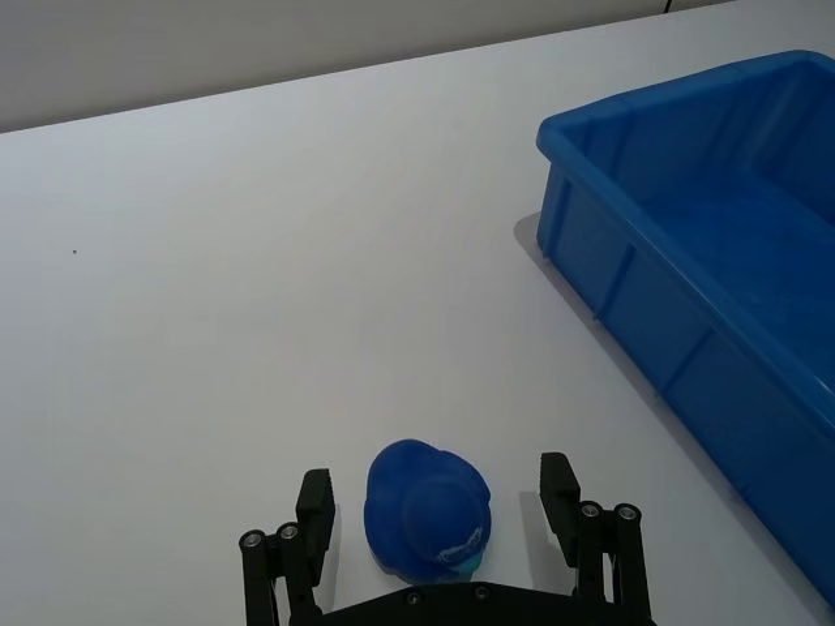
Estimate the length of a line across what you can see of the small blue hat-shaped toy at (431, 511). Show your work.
Real size ≈ 4.4 cm
Edge pixels: (364, 511), (489, 511)
Size in the image = 489 − 364 = 125 px
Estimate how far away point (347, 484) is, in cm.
20.7
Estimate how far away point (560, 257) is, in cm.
27.1
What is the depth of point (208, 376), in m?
0.237
